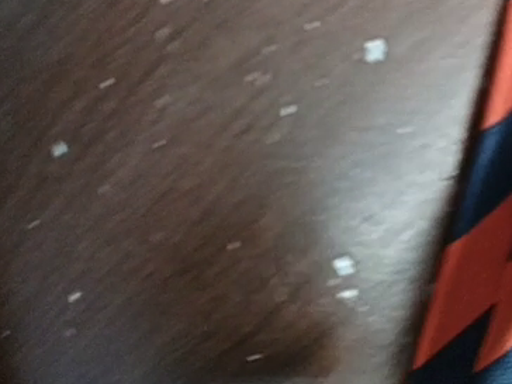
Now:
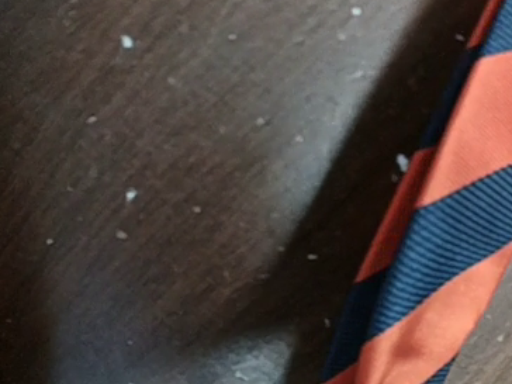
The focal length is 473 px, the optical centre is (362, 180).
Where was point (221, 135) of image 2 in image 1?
[153, 242]
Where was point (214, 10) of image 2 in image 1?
[139, 116]
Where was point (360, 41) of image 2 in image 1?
[291, 142]
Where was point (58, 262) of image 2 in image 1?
[14, 352]
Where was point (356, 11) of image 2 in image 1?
[286, 110]
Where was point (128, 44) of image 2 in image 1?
[60, 151]
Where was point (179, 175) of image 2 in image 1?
[116, 279]
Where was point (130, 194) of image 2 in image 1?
[72, 295]
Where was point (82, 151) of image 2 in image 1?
[26, 253]
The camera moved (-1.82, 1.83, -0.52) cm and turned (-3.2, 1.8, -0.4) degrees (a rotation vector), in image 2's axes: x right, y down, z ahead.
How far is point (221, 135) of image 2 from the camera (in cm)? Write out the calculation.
Same point in image 1: (153, 242)
Lens distortion: too large to triangulate
Depth by eye ≈ 10.3 cm
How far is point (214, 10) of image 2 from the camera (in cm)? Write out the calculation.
Same point in image 1: (139, 116)
Lens distortion: too large to triangulate
Depth by eye ≈ 9.7 cm
